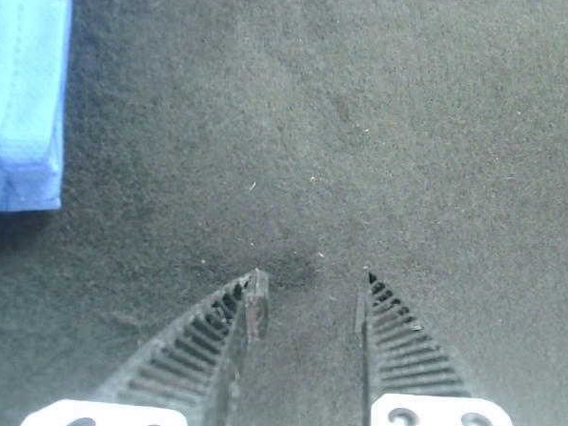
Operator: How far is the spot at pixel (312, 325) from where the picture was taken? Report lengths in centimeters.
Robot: The range from the camera to the spot at pixel (312, 325) is 14.5 centimeters.
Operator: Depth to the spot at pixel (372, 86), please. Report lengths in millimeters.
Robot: The camera is separated from the spot at pixel (372, 86) by 165 millimeters.
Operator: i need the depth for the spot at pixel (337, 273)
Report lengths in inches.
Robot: The range from the camera to the spot at pixel (337, 273) is 5.9 inches.
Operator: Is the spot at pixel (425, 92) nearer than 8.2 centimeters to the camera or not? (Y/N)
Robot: N
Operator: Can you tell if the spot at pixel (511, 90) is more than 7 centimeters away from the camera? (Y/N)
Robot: Y
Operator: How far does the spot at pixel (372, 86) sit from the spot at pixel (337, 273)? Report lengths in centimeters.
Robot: Measured point to point, the spot at pixel (337, 273) and the spot at pixel (372, 86) are 7.2 centimeters apart.
